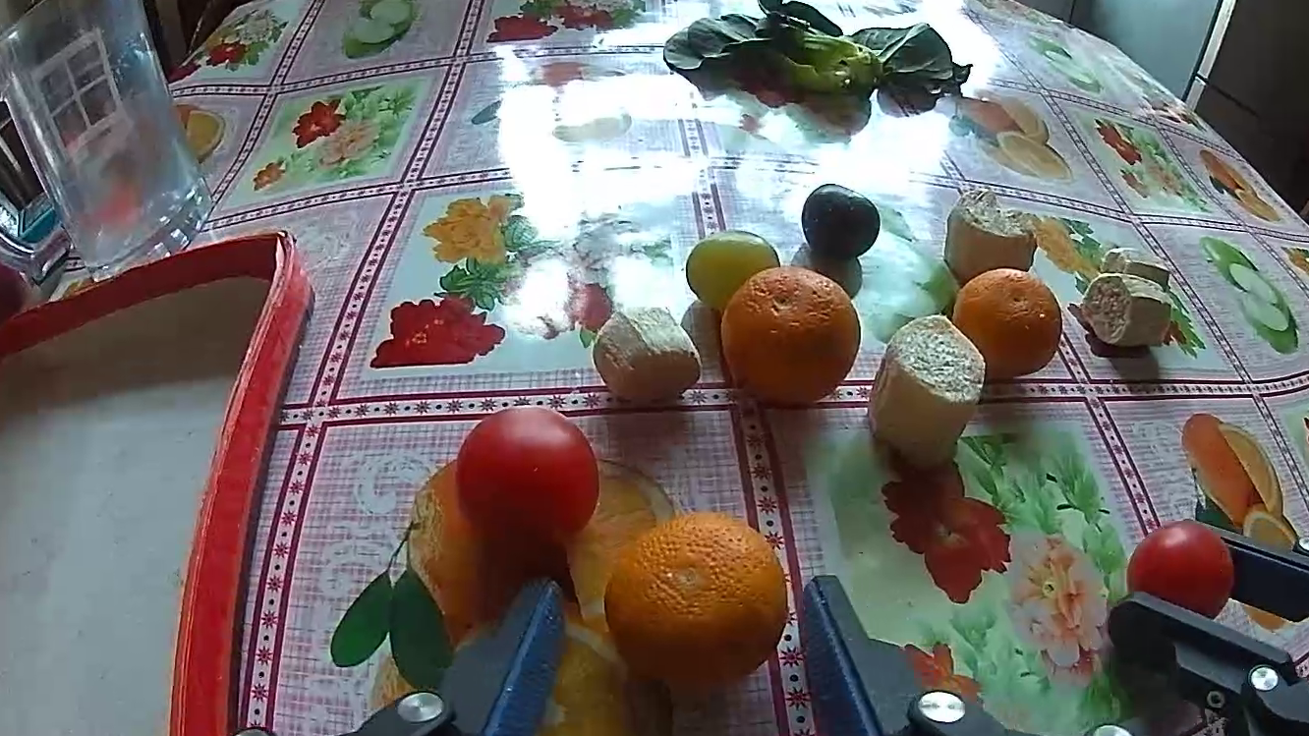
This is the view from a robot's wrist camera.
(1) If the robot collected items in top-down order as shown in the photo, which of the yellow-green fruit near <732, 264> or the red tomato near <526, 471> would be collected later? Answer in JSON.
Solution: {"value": "the red tomato"}
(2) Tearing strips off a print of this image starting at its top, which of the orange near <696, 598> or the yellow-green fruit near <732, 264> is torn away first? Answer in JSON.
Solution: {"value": "the yellow-green fruit"}
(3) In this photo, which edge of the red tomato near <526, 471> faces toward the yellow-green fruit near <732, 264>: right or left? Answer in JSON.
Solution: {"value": "right"}
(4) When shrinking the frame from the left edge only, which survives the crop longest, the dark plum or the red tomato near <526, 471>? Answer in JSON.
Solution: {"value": "the dark plum"}
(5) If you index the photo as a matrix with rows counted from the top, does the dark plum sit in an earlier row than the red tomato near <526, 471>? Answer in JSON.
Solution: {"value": "yes"}
